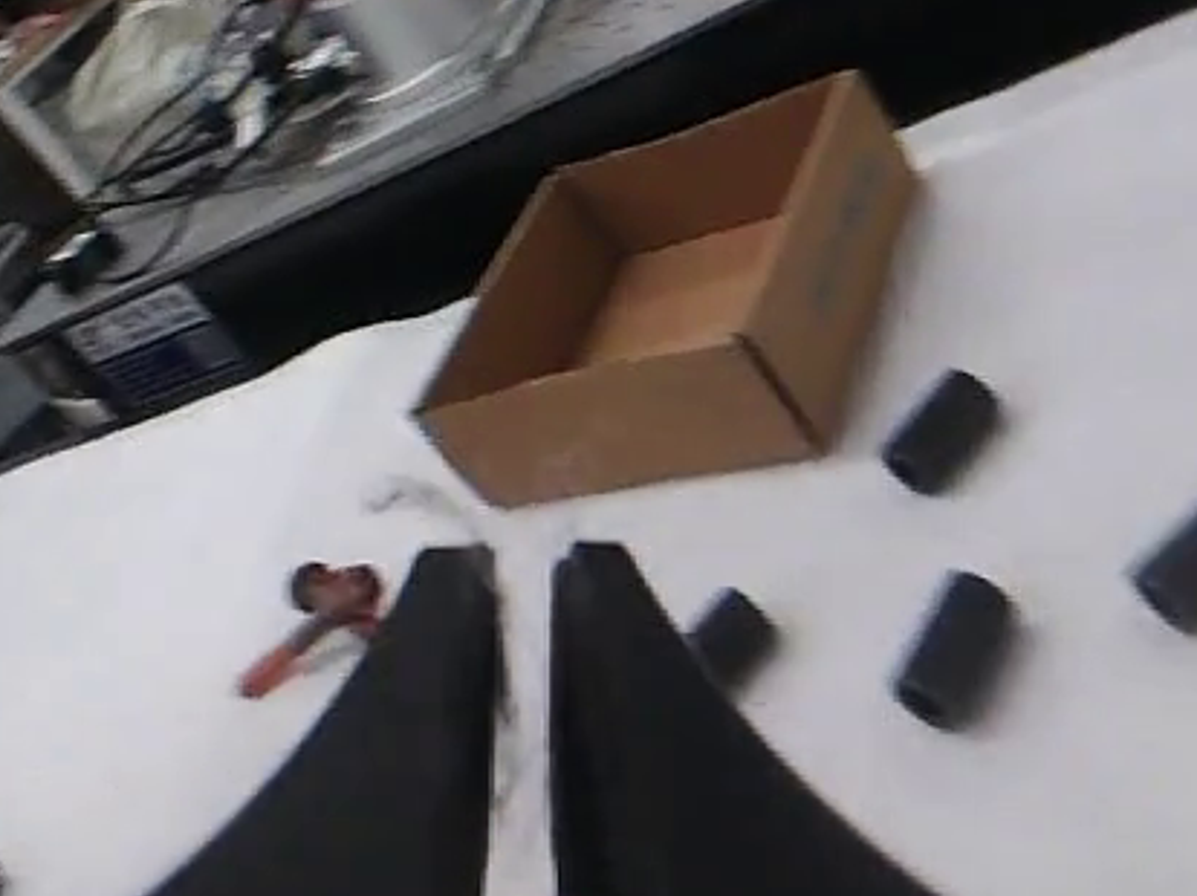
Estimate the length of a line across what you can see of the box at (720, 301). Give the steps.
True size ~ 18.3 cm
Edges: (421, 408), (901, 238)
Size in pixels = sqrt((901 - 421)**2 + (408 - 238)**2) = 509 px
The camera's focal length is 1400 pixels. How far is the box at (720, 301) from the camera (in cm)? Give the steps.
Depth = focal length * true size / size in pixels = 1400 * 18.3 / 509 = 50.3 cm
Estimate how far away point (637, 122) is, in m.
0.670
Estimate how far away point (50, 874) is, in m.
0.506
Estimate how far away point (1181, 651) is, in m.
0.312
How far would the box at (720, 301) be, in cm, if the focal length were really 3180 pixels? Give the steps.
Depth = focal length * true size / size in pixels = 3180 * 18.3 / 509 = 114.3 cm
